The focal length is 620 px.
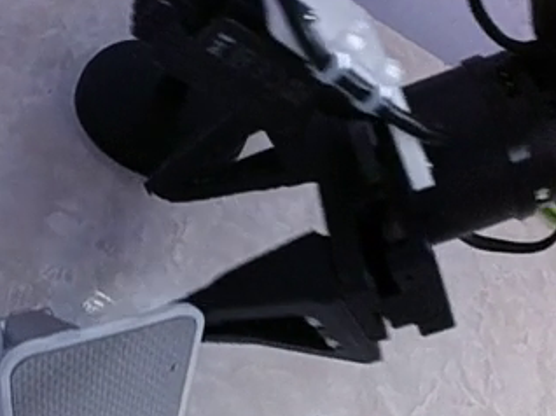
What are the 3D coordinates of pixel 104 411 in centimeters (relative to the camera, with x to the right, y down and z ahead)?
(-5.4, 6.5, 18.3)

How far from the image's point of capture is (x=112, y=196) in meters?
0.330

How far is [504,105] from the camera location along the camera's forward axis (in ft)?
0.600

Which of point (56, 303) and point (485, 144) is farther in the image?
point (56, 303)

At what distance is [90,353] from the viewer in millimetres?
166

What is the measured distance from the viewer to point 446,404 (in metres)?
0.345

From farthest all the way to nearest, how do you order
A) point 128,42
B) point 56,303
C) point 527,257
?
point 527,257
point 128,42
point 56,303

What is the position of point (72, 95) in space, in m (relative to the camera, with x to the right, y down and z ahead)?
(-0.125, -0.069, 0.360)

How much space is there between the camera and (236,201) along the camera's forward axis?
1.208 feet

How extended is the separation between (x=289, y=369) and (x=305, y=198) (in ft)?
0.398

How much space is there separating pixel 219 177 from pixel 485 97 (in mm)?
101

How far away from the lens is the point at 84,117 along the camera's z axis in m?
0.347

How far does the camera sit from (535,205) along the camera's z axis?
7.70 inches

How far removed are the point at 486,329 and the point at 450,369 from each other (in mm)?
53

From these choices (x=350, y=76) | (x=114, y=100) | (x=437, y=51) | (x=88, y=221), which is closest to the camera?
(x=350, y=76)

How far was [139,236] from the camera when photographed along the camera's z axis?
32.2 cm

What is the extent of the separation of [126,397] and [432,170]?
0.118 metres

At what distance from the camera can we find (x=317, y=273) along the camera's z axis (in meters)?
0.177

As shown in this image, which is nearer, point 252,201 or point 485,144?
point 485,144

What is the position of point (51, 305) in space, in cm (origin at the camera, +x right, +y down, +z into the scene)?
(-10.6, 4.7, 27.6)

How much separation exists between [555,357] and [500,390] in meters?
0.073

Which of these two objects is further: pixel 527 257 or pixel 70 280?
pixel 527 257

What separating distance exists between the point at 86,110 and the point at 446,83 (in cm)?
22.9
